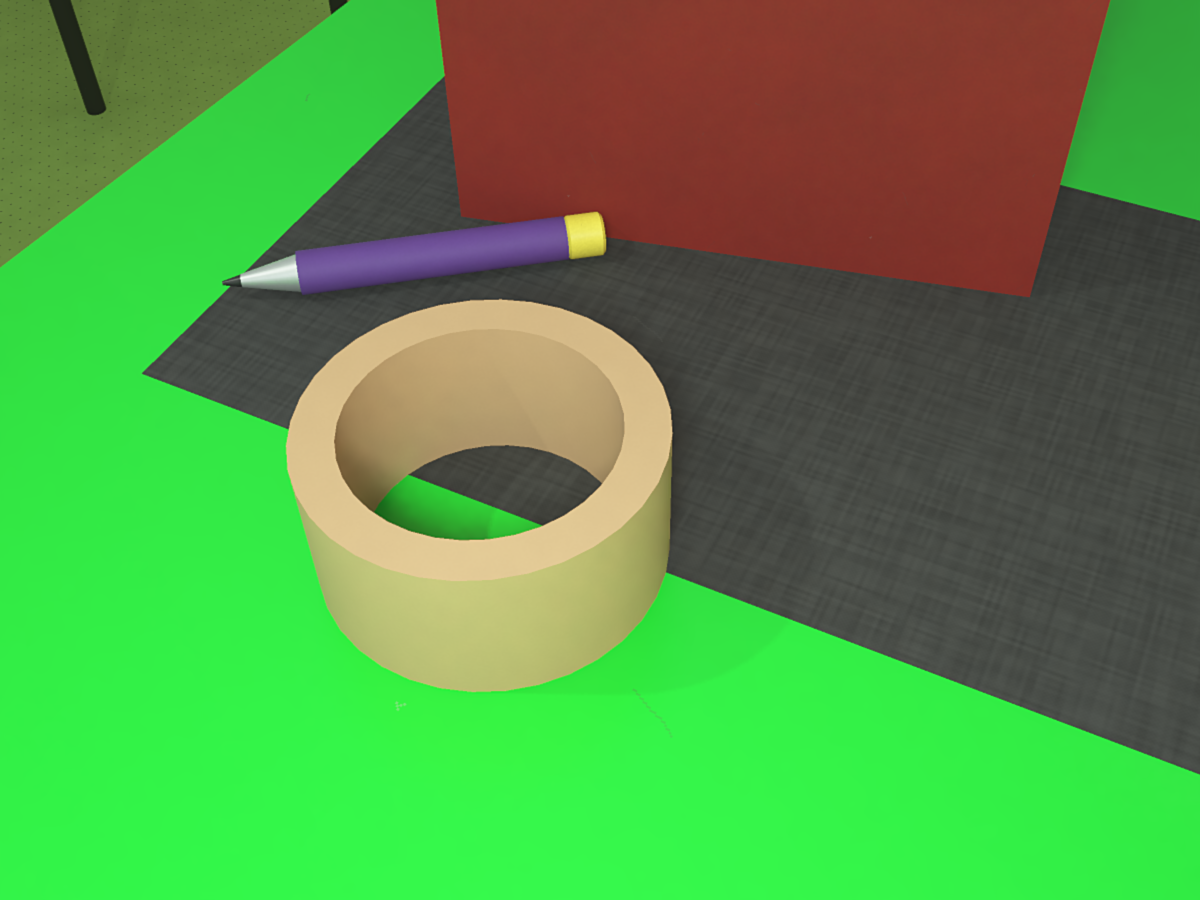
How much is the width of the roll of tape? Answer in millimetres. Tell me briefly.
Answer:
Close to 95 millimetres.
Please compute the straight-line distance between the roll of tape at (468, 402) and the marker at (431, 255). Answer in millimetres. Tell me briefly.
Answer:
About 80 millimetres apart.
